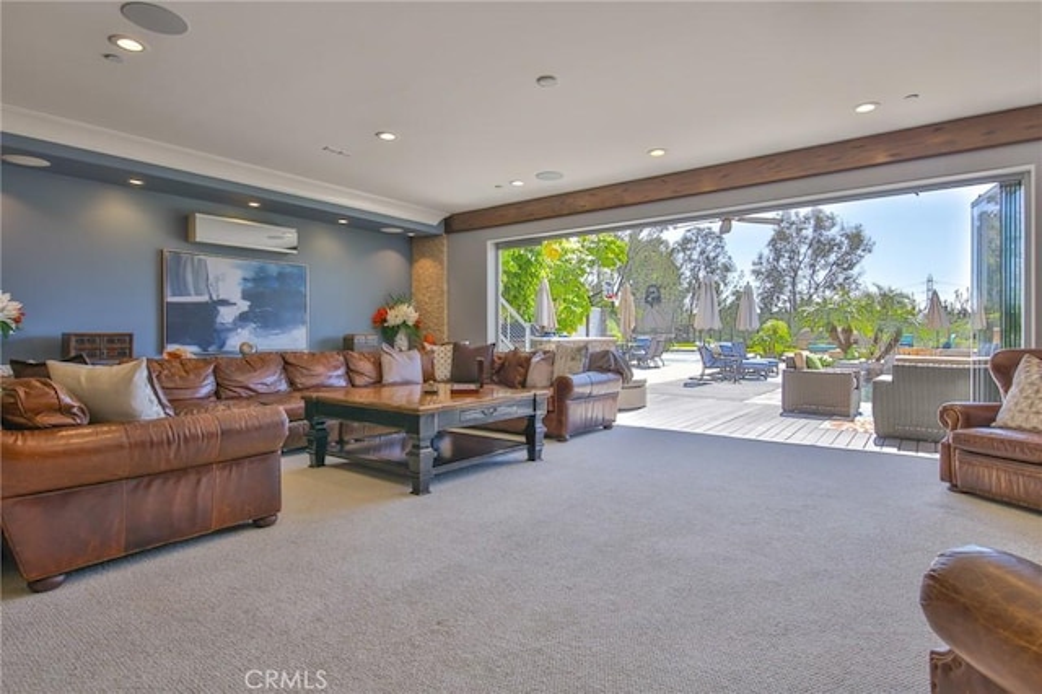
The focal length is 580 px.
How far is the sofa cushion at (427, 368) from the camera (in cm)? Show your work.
Endpoints: (426, 348), (429, 381)
True size ~ 38.4 cm
Size in the image = sqrt((429 - 426)**2 + (381 - 348)**2) = 33 px
Depth = focal length * true size / size in the image = 580 * 38.4 / 33 = 674.9 cm
